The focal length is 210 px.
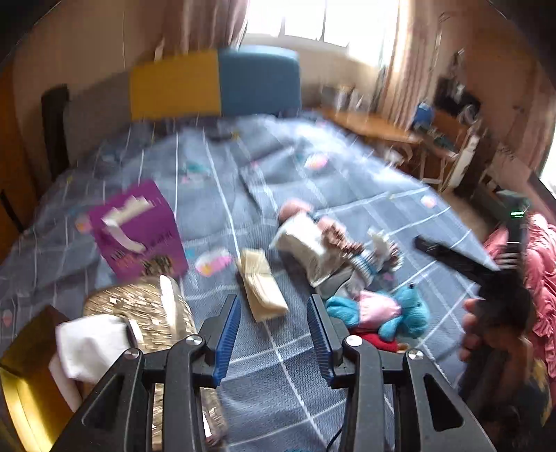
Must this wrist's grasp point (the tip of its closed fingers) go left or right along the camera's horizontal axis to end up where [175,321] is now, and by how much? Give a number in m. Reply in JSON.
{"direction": "left", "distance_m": 0.087}

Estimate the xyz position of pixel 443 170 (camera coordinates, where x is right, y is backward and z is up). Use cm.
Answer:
(161.5, -144.6, 68.5)

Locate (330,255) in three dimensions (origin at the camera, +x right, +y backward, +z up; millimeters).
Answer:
(86, -310, -19)

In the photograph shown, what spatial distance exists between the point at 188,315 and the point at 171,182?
0.38 m

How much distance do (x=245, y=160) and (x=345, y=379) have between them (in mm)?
572

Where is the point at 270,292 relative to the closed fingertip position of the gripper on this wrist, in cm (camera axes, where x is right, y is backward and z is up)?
(-0.3, -14.7, -3.2)

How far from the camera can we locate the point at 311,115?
2.900ft

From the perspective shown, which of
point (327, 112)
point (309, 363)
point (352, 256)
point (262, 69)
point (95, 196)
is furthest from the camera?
point (327, 112)

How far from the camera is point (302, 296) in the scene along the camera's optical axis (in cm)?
30.3

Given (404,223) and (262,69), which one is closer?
(404,223)

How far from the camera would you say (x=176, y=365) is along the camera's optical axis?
61 millimetres

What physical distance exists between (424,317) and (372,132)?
3.012 ft

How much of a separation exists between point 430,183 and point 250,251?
1952mm

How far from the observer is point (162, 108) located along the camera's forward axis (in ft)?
2.13

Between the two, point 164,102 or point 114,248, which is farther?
point 164,102

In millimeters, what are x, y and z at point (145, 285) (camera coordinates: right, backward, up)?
(-126, -181, -42)

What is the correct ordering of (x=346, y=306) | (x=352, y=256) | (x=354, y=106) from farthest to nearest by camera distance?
1. (x=354, y=106)
2. (x=352, y=256)
3. (x=346, y=306)

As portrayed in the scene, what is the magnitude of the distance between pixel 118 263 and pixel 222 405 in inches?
8.06

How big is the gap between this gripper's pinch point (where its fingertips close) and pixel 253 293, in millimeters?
149

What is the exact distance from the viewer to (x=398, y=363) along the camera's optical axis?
0.06 metres

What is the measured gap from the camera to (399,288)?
317 millimetres

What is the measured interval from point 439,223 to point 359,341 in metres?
0.57

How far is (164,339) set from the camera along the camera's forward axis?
148 millimetres

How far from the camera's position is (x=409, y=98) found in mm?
1009

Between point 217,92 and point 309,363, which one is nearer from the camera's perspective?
point 309,363

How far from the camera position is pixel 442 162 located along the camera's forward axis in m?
1.38

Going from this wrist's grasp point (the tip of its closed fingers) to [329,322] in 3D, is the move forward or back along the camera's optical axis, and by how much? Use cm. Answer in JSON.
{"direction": "back", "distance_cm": 3.9}
